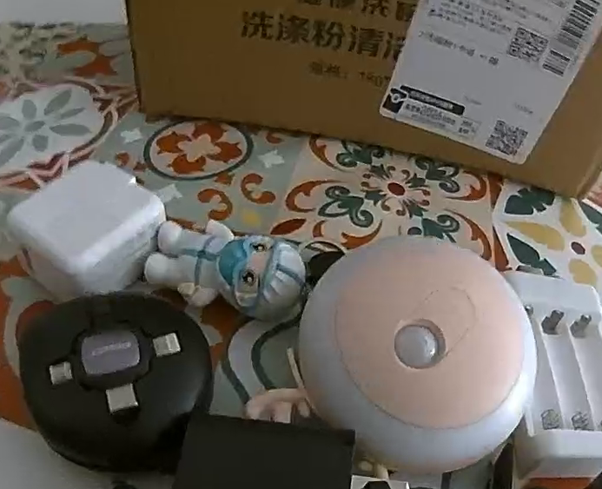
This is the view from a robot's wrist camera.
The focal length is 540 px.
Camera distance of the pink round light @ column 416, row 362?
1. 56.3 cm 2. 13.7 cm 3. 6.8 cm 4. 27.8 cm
2
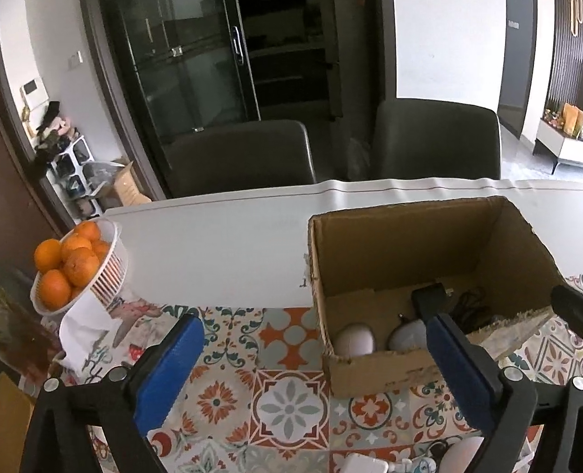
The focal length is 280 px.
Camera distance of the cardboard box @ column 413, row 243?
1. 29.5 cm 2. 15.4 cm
1
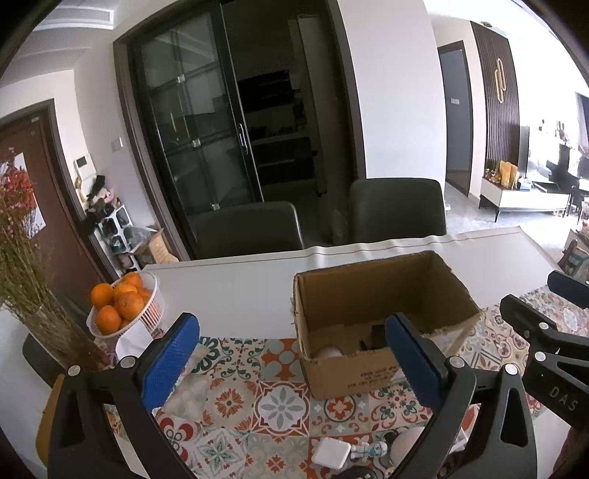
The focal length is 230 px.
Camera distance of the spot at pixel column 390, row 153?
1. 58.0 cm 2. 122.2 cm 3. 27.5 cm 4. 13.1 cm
2
